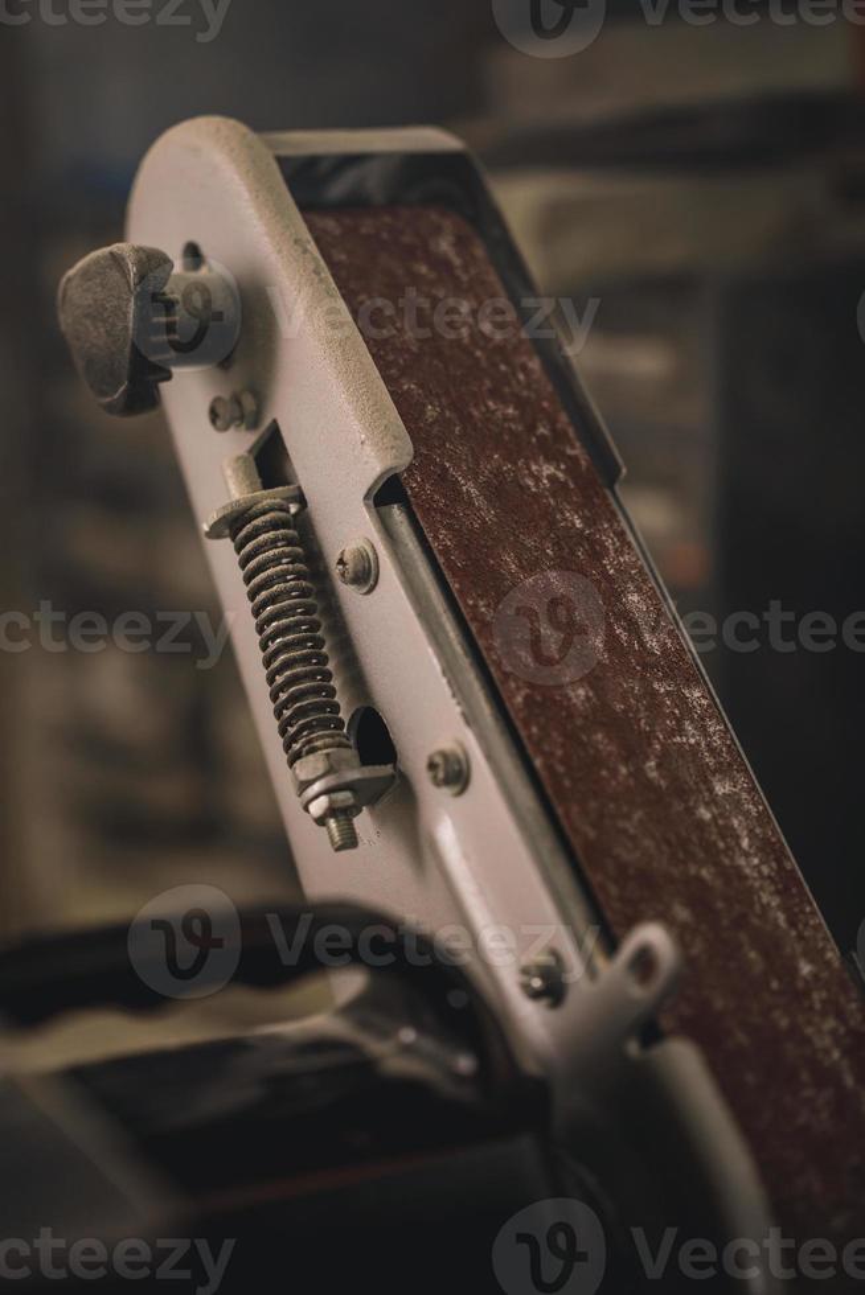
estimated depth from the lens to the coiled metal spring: 0.428 metres
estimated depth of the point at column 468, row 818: 0.402 metres
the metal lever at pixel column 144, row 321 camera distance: 0.444 metres
